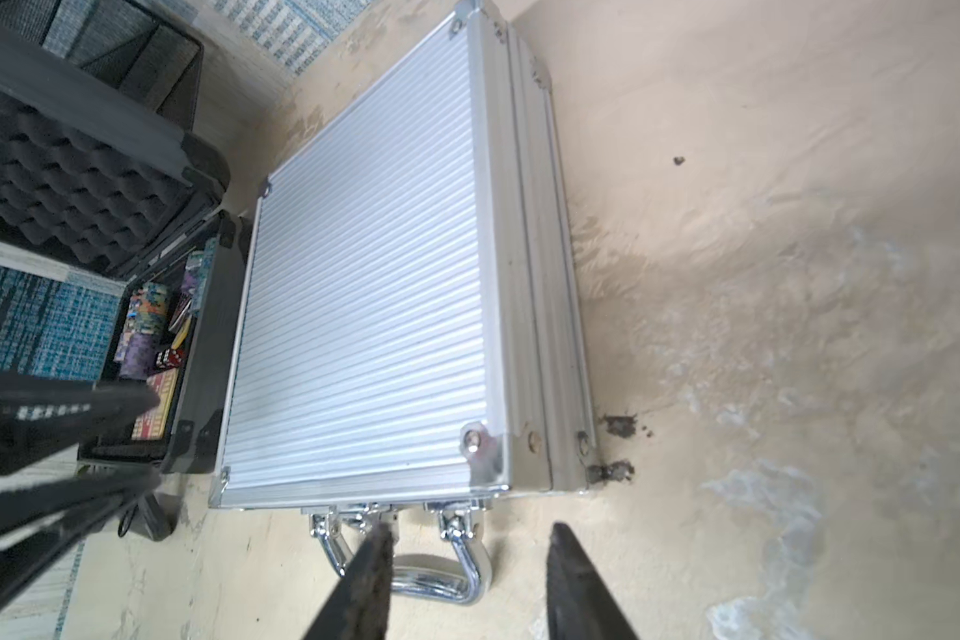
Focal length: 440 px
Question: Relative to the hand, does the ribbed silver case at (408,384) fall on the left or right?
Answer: Left

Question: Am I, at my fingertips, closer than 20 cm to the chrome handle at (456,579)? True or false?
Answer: True

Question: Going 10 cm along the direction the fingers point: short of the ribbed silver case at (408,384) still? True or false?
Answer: False

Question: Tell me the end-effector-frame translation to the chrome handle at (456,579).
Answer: 0.6 cm left / 10.8 cm down / 6.5 cm forward

